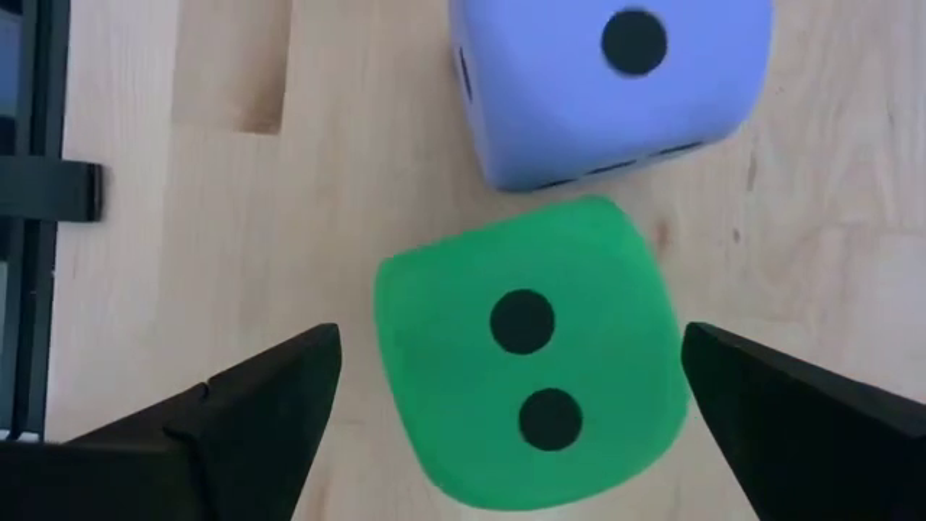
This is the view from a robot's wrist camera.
### Using the usual image convention with the origin at the top-left corner, which has a greater row index: the purple die at pixel (609, 81) or the green die at pixel (531, 340)? Return JSON.
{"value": "the green die"}

### Facing the same way as the lens, would the purple die at pixel (609, 81) be off to your left or right? Return JSON.
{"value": "right"}

